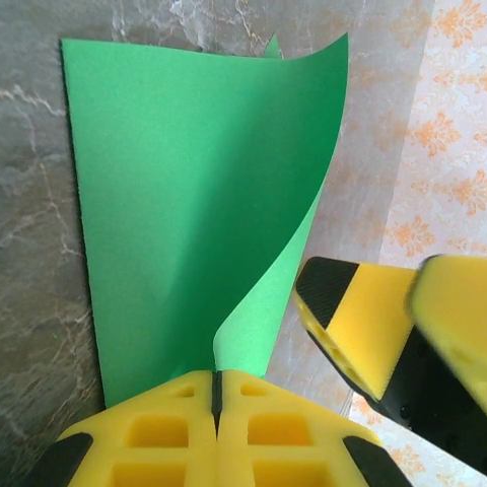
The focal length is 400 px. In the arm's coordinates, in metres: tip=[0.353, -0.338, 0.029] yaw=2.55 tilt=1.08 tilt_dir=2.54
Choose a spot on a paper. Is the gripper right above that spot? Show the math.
Paper: pixel (187, 203)
Where the gripper would land: (160, 369)
Error right in the picture ≈ 0.008 m
Error up in the picture ≈ 0.043 m
Picture right, in the arm's axes = (cos(yaw), sin(yaw)) = (cos(2.55), sin(2.55)) = (-0.830, 0.558)
Picture up, in the arm's axes = (-sin(yaw), cos(yaw)) = (-0.558, -0.830)
Move = error right · picture right + error up · picture up = 0.008 · (-0.830, 0.558) + 0.043 · (-0.558, -0.830) = (-0.031, -0.031) m
New position = tip + move = (0.353, -0.338) + (-0.031, -0.031) = (0.322, -0.369) m
Distance to move = √((-0.031)² + (-0.031)²) = 0.044 m
Lined up (within 0.02 m)? 0.044 ≥ 0.02, so no
